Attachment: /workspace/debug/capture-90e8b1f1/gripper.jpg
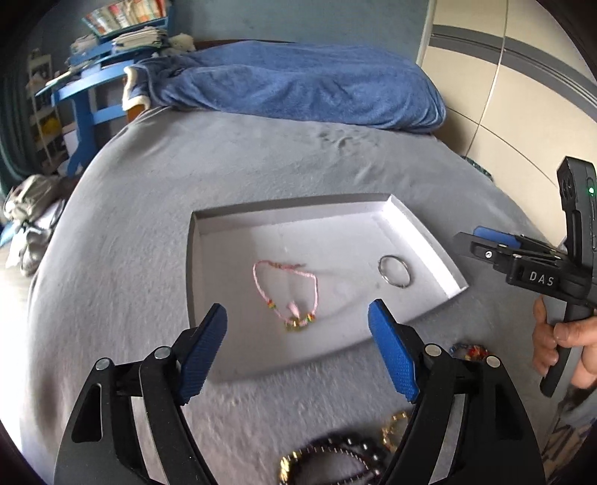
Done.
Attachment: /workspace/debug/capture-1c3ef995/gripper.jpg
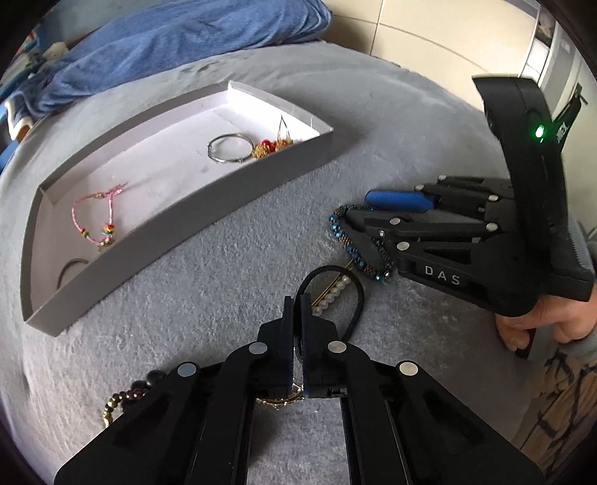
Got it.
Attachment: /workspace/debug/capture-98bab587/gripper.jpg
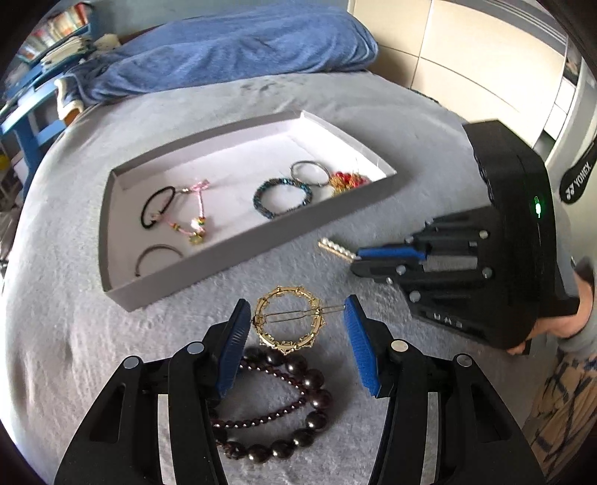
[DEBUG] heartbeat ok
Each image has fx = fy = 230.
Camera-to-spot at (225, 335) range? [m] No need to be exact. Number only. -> 0.09
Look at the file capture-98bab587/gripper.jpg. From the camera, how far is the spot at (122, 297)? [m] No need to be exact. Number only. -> 0.13
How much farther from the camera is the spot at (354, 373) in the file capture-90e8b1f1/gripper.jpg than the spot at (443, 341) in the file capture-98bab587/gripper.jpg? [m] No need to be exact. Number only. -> 0.03
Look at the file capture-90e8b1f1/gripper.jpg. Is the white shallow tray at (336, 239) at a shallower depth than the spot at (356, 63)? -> yes
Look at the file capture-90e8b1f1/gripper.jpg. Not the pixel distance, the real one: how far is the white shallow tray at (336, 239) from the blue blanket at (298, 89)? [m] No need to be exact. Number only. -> 0.72
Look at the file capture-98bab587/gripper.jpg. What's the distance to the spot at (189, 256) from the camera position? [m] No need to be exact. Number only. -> 0.14
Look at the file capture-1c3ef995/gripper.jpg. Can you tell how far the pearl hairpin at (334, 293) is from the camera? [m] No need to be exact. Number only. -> 0.14
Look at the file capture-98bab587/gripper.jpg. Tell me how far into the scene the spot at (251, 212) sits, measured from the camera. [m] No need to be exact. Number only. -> 0.22
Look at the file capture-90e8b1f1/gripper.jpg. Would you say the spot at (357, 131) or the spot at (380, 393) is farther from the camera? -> spot at (357, 131)
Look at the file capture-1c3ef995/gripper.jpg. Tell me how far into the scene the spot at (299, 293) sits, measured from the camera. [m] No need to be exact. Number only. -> 0.13
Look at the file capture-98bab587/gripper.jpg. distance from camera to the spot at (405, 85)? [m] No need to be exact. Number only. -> 1.18
